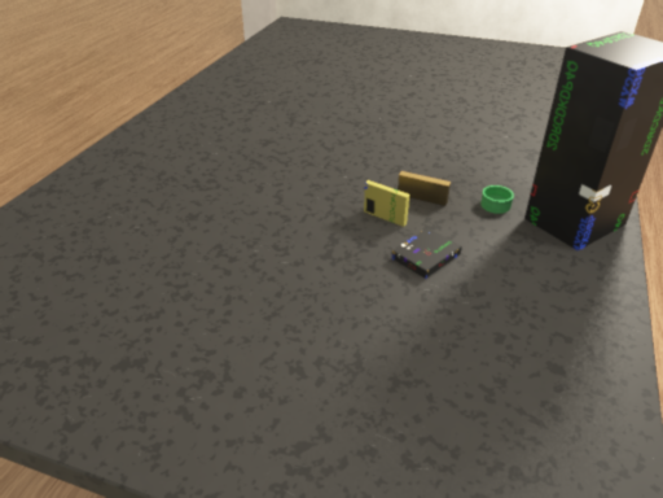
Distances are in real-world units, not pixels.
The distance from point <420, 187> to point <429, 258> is 142 mm.
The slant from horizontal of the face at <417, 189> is 90 degrees.
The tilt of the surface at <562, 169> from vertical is 0 degrees.
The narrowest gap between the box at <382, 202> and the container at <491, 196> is 110 mm.
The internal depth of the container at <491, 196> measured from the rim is 14 mm.
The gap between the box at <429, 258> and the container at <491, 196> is 101 mm.
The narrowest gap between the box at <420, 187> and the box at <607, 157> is 98 mm.
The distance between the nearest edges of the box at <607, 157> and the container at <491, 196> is 23 mm.
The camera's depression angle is 37 degrees.
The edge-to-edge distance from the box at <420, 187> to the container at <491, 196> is 43 mm.
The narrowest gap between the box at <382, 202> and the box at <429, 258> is 32 mm.
